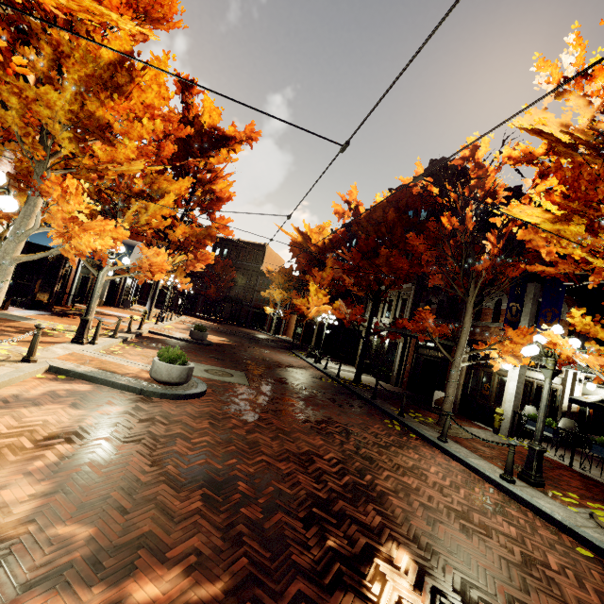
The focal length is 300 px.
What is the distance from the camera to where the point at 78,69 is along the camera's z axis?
5773 millimetres

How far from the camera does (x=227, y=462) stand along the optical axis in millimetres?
4805

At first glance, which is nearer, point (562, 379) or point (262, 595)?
point (262, 595)

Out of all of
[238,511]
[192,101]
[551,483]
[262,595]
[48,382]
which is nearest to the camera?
[262,595]

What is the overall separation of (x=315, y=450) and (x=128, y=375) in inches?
201

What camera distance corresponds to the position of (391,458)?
673 centimetres

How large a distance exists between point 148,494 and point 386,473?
426 cm

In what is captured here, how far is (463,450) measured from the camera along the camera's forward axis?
8188 mm

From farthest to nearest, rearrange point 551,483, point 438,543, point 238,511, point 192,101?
1. point 192,101
2. point 551,483
3. point 438,543
4. point 238,511

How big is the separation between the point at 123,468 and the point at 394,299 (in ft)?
61.2

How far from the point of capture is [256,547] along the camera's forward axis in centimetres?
320

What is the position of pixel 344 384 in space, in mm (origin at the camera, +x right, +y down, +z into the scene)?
(2046, 3935, 14391)

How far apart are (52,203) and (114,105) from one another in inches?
102

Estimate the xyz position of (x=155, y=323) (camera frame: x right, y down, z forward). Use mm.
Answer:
(-9772, 1414, 20109)

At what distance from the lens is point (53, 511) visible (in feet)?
9.98

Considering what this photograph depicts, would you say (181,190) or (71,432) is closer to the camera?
(71,432)

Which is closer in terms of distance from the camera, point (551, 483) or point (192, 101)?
point (551, 483)

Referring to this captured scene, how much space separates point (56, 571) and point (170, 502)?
1.22 meters

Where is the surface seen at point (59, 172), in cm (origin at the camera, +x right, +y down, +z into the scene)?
(-573, -307, 715)

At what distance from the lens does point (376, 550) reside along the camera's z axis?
11.8 feet

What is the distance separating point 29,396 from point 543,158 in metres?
11.3

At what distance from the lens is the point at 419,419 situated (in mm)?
10680

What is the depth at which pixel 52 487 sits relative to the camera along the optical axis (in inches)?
132
